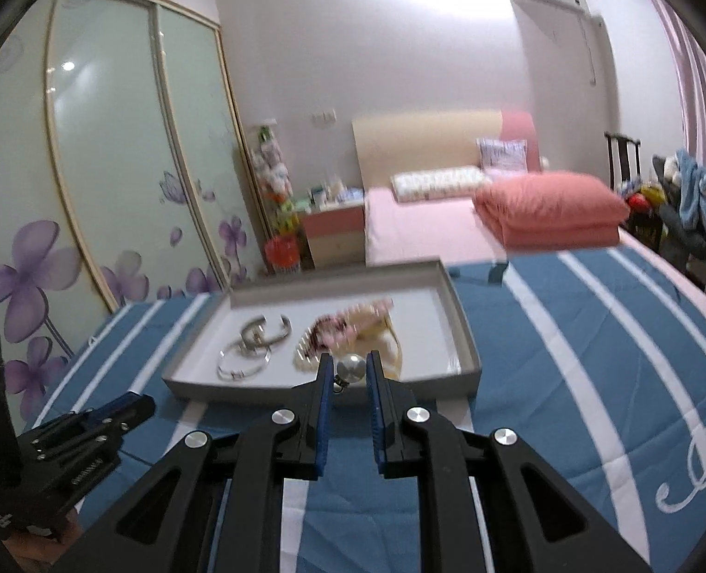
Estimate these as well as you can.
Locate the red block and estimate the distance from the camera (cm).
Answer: no red block visible
